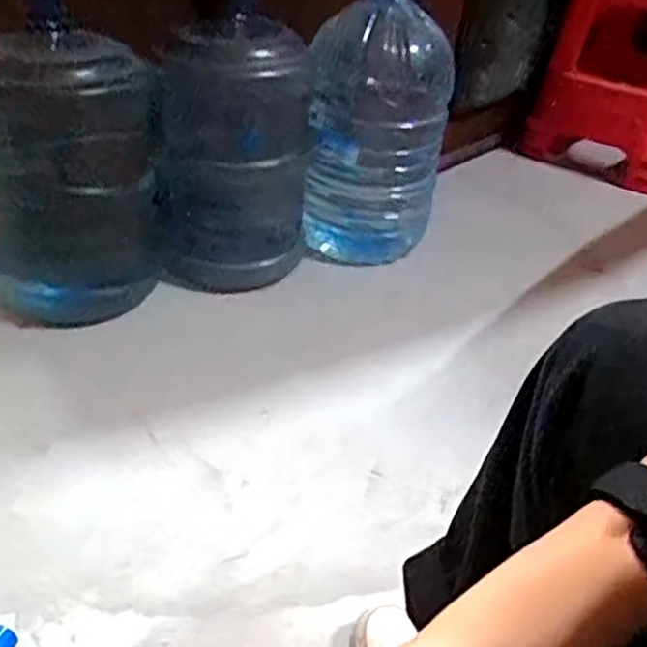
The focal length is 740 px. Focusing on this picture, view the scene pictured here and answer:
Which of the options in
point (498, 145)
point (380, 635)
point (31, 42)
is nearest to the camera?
point (380, 635)

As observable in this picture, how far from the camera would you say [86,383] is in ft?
3.289

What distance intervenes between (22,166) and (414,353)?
605 millimetres

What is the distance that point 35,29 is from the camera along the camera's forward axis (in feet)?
3.103

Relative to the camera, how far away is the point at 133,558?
76.9cm

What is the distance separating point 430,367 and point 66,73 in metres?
0.632

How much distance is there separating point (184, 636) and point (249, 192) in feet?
2.246

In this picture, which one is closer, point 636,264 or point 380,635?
point 380,635

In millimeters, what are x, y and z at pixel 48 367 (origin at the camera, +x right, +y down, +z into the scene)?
(-383, 61, 1026)

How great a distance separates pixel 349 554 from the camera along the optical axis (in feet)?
2.628

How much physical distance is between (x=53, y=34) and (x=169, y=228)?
1.055ft

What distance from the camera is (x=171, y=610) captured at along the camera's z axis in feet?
2.414

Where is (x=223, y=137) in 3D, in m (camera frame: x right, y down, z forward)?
(-0.145, -0.270, 1.083)

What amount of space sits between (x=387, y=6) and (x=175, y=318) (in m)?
0.564

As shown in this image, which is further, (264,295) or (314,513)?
(264,295)

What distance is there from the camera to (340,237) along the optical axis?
4.354 feet

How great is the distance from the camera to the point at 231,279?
1249mm

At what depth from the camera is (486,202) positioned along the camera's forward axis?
1.494 metres

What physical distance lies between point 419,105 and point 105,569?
81.4cm

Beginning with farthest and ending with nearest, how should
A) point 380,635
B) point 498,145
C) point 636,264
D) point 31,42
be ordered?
point 498,145 → point 636,264 → point 31,42 → point 380,635

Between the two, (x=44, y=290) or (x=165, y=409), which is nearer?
(x=165, y=409)

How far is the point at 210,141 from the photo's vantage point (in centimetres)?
108.1

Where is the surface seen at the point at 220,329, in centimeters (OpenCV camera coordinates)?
(-17.1, 1.0, 123.2)
